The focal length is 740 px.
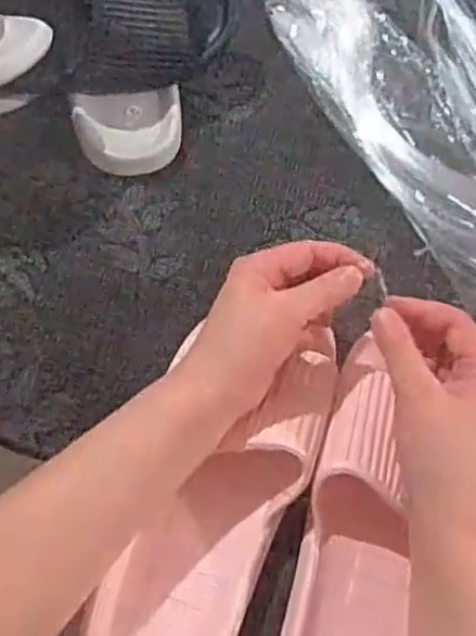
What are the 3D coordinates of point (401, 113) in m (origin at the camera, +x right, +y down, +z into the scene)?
(0.149, -0.185, 0.644)

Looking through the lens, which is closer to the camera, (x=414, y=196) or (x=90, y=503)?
(x=90, y=503)

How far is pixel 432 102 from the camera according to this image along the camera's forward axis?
2.149ft

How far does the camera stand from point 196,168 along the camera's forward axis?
23.96 inches

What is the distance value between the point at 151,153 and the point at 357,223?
0.177 meters

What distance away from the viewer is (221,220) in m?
0.595

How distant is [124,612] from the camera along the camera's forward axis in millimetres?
455

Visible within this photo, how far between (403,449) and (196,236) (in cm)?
24.2

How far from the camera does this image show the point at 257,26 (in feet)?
2.268

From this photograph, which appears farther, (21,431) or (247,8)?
(247,8)

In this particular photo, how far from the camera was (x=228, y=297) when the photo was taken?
18.08 inches

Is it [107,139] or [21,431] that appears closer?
[21,431]

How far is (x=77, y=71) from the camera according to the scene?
1.890ft

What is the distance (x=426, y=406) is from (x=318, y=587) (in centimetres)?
12.6

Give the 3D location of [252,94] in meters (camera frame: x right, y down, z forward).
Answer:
(0.013, -0.202, 0.647)

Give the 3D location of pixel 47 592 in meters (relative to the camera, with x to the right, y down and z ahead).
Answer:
(-0.096, 0.135, 0.416)

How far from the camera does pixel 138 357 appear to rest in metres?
0.548

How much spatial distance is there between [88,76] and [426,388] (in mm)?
360

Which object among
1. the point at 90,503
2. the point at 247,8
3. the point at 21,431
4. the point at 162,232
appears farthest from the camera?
the point at 247,8

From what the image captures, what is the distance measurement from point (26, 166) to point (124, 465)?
279mm

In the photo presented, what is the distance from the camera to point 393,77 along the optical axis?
65.9 cm

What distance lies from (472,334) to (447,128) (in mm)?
270

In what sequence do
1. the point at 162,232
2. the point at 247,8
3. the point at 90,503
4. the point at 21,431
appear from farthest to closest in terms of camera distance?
the point at 247,8 > the point at 162,232 > the point at 21,431 > the point at 90,503
